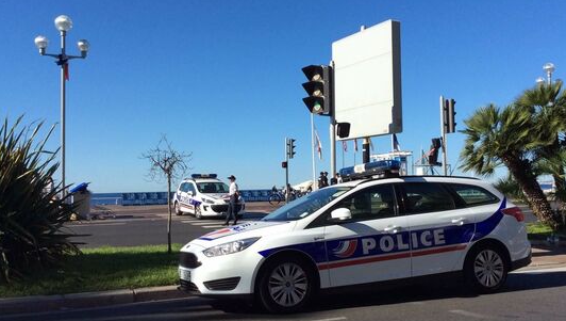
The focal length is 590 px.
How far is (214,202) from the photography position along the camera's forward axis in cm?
2352

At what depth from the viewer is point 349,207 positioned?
25.0ft

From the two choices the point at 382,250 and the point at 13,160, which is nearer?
the point at 382,250

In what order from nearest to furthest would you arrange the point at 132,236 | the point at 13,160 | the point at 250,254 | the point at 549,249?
the point at 250,254 < the point at 13,160 < the point at 549,249 < the point at 132,236

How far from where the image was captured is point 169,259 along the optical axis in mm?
10646

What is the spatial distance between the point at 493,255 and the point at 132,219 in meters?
19.9

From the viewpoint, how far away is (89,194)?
23346 mm

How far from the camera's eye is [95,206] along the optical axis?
3585 cm

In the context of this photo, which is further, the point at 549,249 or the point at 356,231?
the point at 549,249

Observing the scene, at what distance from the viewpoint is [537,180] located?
1507 centimetres

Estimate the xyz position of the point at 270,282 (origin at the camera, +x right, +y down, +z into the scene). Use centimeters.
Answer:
(-15, 145, 701)

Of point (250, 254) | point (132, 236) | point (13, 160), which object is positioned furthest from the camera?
point (132, 236)

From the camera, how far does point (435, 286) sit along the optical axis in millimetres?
8949

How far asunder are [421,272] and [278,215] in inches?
80.2

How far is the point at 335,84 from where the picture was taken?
14.4 m

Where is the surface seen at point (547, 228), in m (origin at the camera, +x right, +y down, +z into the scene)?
(6.91, 1.78, 15.39)

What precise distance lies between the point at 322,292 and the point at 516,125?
9006 mm

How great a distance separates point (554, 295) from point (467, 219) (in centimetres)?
155

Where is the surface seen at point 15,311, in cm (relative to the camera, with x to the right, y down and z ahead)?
(-353, 199, 774)

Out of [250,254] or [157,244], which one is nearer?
[250,254]

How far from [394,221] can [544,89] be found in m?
9.36

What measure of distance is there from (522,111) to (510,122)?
0.70 meters

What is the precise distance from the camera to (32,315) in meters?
7.59
